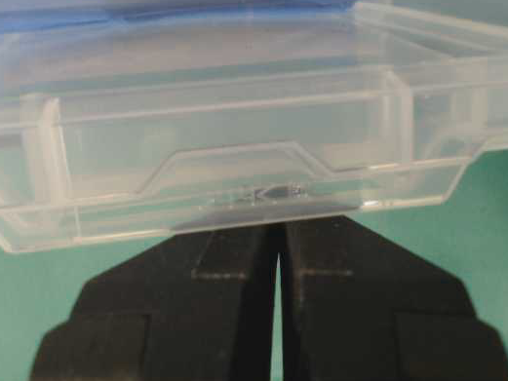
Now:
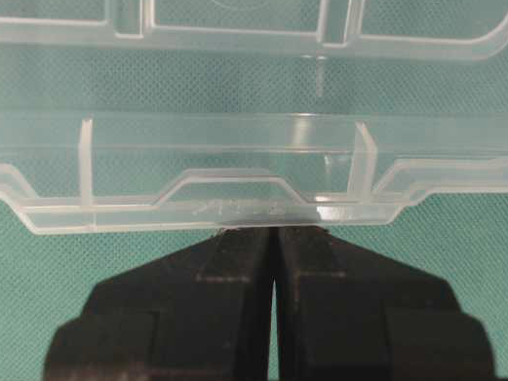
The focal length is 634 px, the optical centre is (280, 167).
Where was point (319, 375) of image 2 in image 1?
on the gripper
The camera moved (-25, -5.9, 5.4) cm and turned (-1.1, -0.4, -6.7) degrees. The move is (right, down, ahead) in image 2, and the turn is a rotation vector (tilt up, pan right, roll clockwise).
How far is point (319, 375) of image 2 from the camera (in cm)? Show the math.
Same point in image 1: it moves with the camera, so can't triangulate
Depth ≈ 7.0 cm
